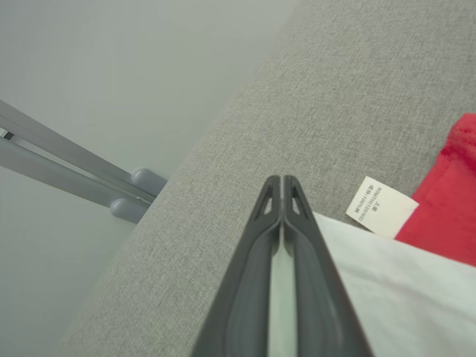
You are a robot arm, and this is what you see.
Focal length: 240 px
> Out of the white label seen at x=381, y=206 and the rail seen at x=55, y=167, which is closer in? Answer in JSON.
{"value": "white label"}
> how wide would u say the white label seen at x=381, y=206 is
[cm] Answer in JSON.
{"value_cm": 3.1}
